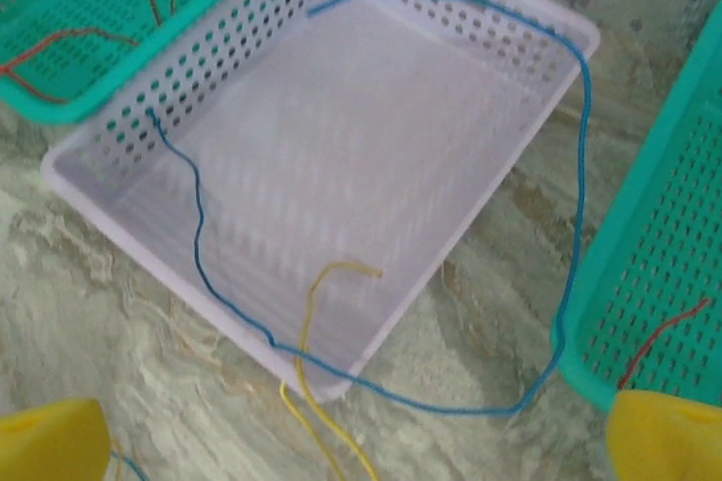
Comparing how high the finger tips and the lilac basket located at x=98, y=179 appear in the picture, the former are lower.
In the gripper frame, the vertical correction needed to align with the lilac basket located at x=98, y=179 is 0.064 m down.
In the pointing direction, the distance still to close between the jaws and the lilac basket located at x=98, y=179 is 0.299 m.
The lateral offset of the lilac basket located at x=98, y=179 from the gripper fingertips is 0.193 m to the left.
